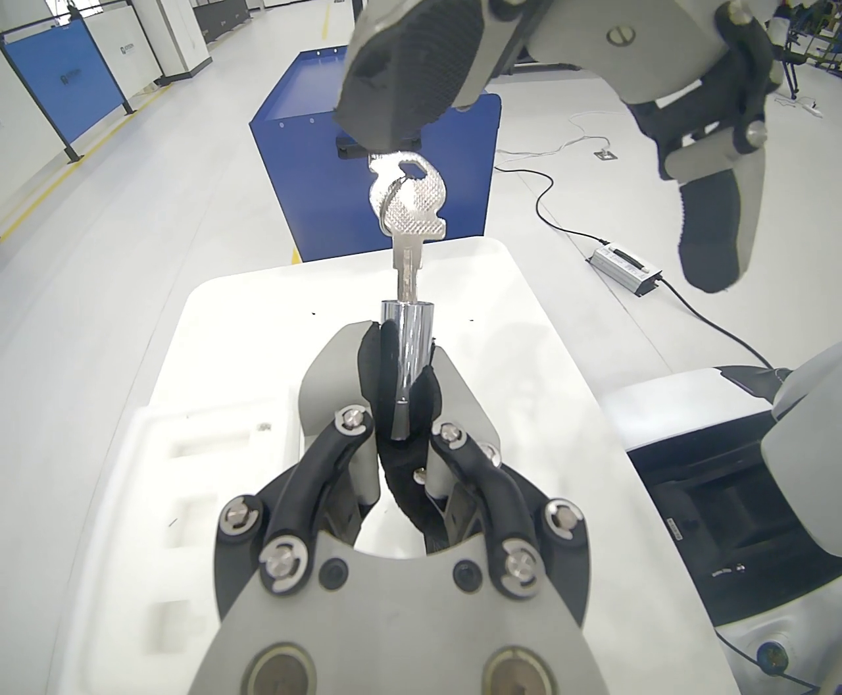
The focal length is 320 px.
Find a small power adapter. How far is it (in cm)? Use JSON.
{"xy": [639, 276], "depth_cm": 125.0}
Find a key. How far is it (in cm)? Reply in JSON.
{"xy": [404, 203], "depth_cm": 11.3}
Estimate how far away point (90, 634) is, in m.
0.244
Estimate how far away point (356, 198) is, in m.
0.585
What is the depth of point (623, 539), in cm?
29.6
